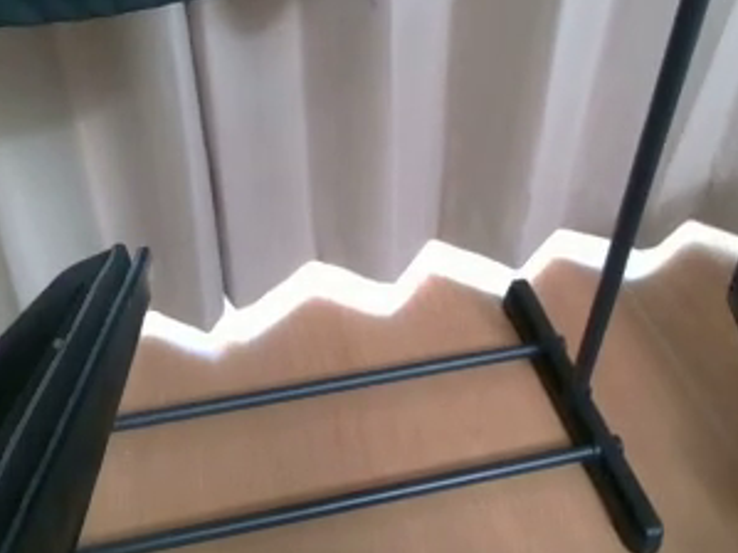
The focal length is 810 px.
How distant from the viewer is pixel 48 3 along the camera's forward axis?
0.413 metres

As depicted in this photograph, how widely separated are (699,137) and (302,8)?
1.847ft

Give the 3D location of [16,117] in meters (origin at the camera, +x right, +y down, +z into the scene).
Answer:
(-0.357, -0.161, 0.827)

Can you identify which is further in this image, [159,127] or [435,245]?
[435,245]

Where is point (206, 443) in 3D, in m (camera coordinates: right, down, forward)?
(-0.192, 0.197, 0.954)

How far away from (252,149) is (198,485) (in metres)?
0.387

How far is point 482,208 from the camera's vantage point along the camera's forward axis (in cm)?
110.6

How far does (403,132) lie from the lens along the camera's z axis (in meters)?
0.977

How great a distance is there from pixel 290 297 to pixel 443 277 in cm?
22.5

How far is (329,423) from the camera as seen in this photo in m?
0.975

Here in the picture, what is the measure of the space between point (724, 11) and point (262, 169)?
569 mm

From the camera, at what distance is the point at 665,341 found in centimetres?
110.1

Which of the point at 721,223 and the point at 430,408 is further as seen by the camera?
the point at 721,223

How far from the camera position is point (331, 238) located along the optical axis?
108.5 centimetres

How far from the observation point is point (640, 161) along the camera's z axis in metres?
0.748

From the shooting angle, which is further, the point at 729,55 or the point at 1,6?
the point at 729,55

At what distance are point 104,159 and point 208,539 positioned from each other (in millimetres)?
434

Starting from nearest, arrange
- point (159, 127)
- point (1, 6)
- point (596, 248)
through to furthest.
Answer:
point (1, 6) → point (159, 127) → point (596, 248)

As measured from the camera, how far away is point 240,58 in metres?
0.847

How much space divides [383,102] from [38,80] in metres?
0.363

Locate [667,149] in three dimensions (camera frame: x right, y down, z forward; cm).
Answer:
(39.6, -16.9, 107.2)

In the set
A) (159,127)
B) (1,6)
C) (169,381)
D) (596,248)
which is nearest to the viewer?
(1,6)

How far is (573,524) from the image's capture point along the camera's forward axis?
34.58 inches
